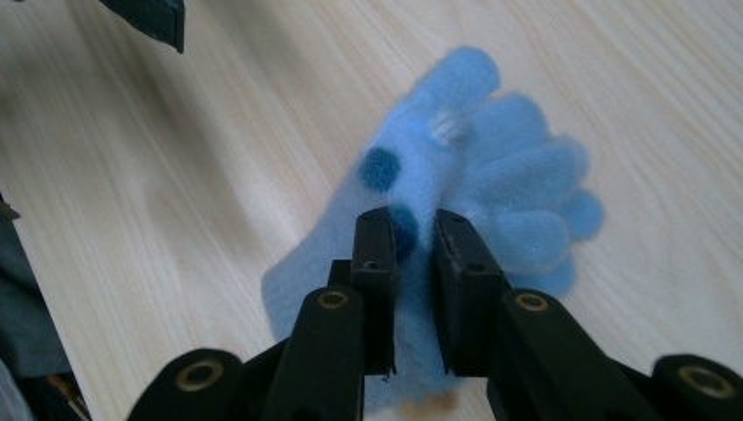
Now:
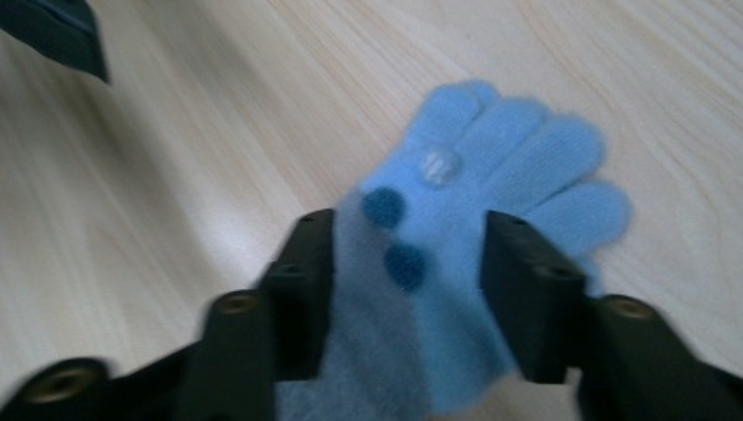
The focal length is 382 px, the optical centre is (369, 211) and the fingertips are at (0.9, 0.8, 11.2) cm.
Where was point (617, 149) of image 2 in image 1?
[598, 164]
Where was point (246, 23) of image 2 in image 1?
[291, 25]
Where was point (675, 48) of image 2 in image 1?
[654, 83]
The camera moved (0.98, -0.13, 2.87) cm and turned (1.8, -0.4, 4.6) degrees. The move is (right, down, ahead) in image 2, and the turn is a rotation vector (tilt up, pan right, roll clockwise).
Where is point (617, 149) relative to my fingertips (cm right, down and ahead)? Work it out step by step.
Match in image 1: (598, 164)
Lens distortion: small
With the camera's turn undone = (598, 164) rotated by (-1.8, 0.4, -4.6) degrees = (597, 158)
Disparity in x = 597 − 617 = -20 px
Pixels from centre = 597 − 369 = 228 px
Depth = (focal length × move right − pixels from centre × move ahead) ÷ disparity = (382 × 0.98 − 228 × 2.87) ÷ (-20) = (374.36 − 654.36) ÷ (-20) = -280 ÷ (-20) = 14.0 cm
Right of the camera = (x − centre x) × depth ÷ focal length = (617 − 369) × 14.0 ÷ 382 = 9.1 cm
Down from the camera = (y − centre y) × depth ÷ focal length = (149 − 211) × 14.0 ÷ 382 = -2.3 cm
Offset = (right, down, depth) − fingertips = (9.1, -2.3, 14.0) − (0.9, 0.8, 11.2) = (8.2, -3.1, 2.8) cm
Between the fingers? no
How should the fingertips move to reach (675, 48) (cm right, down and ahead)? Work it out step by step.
Match in image 1: (654, 83)
Lens distortion: small
With the camera's turn undone = (654, 83) rotated by (-1.8, 0.4, -4.6) degrees = (644, 73)
Disparity in x = 644 − 675 = -31 px
Pixels from centre = 644 − 369 = 275 px
Depth = (focal length × move right − pixels from centre × move ahead) ÷ disparity = (382 × 0.98 − 275 × 2.87) ÷ (-31) = (374.36 − 789.25) ÷ (-31) = -414.89 ÷ (-31) = 13.4 cm
Right of the camera = (x − centre x) × depth ÷ focal length = (675 − 369) × 13.4 ÷ 382 = 10.7 cm
Down from the camera = (y − centre y) × depth ÷ focal length = (48 − 211) × 13.4 ÷ 382 = -5.7 cm
Offset = (right, down, depth) − fingertips = (10.7, -5.7, 13.4) − (0.9, 0.8, 11.2) = (9.8, -6.5, 2.2) cm
Between the fingers? no
